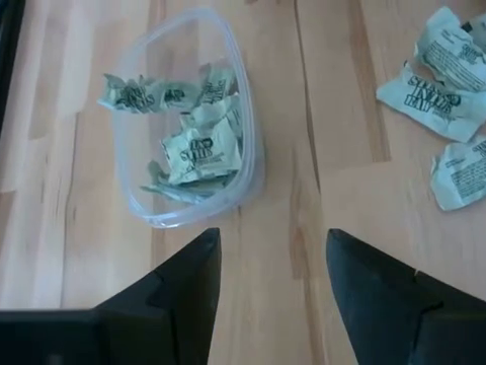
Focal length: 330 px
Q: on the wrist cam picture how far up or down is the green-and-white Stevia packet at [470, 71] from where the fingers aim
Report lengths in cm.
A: Nudge it 5.4 cm up.
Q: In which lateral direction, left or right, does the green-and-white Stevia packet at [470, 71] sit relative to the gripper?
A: My answer: right.
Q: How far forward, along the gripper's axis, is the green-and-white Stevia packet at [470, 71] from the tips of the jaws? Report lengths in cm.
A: 8.8 cm forward.
